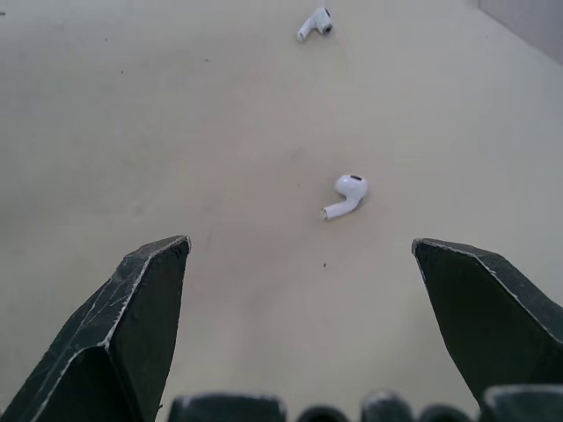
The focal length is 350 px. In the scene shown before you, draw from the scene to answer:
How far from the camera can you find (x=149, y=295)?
0.071 m

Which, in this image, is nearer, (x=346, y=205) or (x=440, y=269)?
(x=440, y=269)

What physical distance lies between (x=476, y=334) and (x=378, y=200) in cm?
10.9

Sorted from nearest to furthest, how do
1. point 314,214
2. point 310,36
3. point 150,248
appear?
1. point 150,248
2. point 314,214
3. point 310,36

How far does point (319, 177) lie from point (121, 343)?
13.8 centimetres

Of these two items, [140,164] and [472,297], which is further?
[140,164]

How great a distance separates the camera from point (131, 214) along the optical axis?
165mm

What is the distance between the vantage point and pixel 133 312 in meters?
0.064

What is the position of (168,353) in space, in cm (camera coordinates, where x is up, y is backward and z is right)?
(-3.4, -8.3, -2.8)

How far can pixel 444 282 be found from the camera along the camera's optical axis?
0.088 meters

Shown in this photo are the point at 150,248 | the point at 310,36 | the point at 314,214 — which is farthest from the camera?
the point at 310,36

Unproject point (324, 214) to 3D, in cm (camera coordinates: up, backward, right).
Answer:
(0.0, -17.3, 2.0)

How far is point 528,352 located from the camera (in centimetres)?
6.2

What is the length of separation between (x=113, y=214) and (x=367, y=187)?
0.420 feet

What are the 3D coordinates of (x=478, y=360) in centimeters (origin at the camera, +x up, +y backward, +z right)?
(-3.3, -7.6, 4.3)

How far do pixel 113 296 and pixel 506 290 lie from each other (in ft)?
0.246

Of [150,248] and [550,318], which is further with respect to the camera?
[150,248]

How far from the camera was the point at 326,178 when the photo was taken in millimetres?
183

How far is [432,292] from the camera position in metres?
0.094

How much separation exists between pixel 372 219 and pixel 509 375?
0.111m

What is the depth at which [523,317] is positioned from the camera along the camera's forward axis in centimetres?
6.2

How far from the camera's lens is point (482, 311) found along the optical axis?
73 mm
